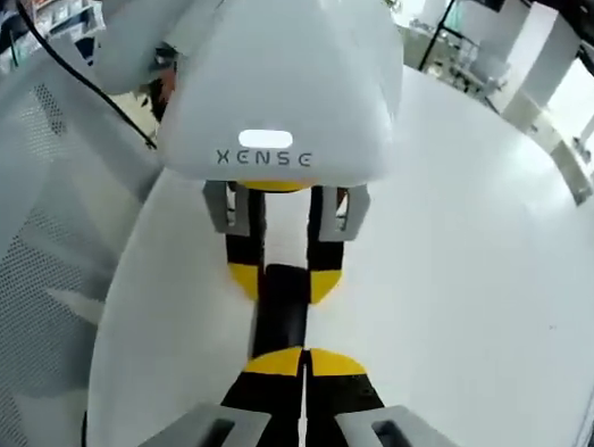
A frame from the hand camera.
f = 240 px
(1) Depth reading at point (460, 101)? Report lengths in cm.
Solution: 49.0
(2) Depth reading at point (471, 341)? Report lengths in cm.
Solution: 18.5
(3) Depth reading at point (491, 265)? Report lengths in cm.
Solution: 23.5
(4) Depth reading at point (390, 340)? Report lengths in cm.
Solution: 18.4
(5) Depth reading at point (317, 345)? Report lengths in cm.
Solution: 17.7
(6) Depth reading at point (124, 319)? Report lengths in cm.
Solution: 16.1
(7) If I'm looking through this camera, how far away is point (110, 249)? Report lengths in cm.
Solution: 20.6
